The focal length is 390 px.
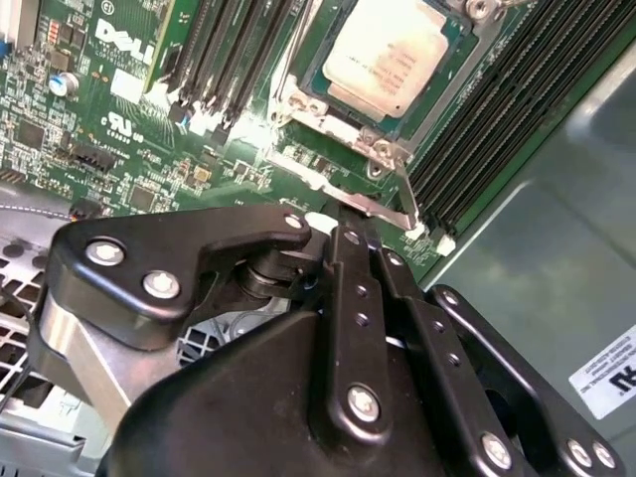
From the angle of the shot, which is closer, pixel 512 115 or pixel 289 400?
pixel 289 400

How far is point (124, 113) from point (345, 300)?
0.16 m

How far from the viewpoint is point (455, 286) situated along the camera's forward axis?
8.28 inches

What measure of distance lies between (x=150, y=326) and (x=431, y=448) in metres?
0.05

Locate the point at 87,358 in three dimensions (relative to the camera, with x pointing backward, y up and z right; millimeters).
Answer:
(-68, -21, -40)

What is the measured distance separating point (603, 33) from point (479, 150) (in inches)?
2.62

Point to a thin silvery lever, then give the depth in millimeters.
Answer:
(355, 200), 155 millimeters

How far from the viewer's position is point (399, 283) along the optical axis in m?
0.11

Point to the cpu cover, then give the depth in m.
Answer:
[344, 128], 0.183 m

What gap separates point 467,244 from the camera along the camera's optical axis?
21.5 centimetres

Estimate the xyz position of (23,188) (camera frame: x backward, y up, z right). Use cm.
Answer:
(-22.1, 2.7, -16.7)

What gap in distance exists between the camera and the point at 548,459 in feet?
0.26

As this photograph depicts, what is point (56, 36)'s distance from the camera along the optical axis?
167 millimetres

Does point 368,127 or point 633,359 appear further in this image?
point 368,127

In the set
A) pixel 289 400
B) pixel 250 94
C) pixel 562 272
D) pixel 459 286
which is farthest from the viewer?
pixel 459 286

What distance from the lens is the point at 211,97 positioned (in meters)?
0.18

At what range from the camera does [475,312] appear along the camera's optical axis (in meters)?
0.12

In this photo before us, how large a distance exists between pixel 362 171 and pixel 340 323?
0.435ft

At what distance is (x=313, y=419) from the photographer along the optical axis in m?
0.06
